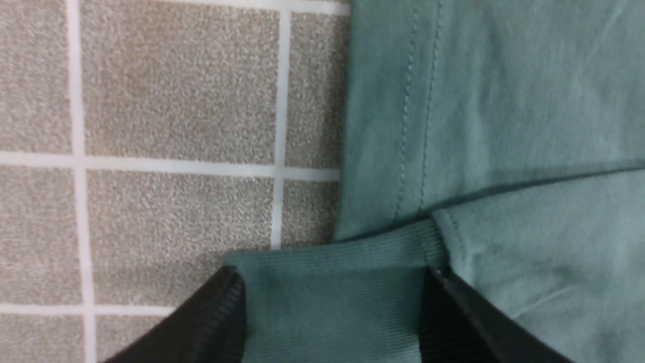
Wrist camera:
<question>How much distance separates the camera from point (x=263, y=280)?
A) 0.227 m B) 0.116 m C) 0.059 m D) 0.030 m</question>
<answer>B</answer>
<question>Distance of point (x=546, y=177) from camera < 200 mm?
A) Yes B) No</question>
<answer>A</answer>
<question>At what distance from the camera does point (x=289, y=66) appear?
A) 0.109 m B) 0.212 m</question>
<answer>A</answer>
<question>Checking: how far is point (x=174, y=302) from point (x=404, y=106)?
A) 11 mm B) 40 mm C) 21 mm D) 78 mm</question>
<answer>D</answer>
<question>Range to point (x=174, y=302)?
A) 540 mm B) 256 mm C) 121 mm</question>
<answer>C</answer>
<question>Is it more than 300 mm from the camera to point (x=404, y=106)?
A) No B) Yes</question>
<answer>A</answer>
